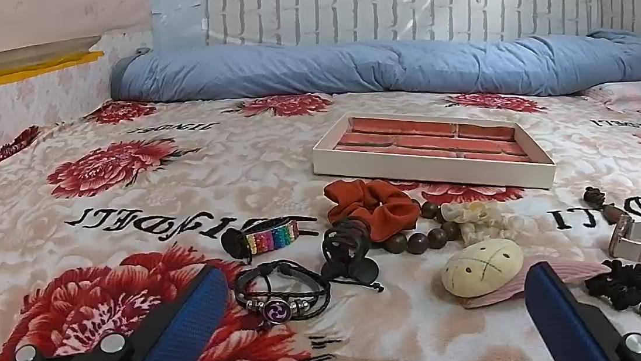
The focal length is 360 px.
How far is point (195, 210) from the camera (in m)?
0.389
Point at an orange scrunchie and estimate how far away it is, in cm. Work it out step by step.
Position in the image: (381, 212)
Opposite edges: (325, 187), (413, 227)
Span in the image = √((413 - 325)² + (227 - 187)²) = 97 px
True span ≈ 9.5 cm
Distance from the camera = focal length · true span / span in the image = 360 · 9.5 / 97 = 35.3 cm
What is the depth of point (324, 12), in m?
1.414
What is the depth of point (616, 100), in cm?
98.3
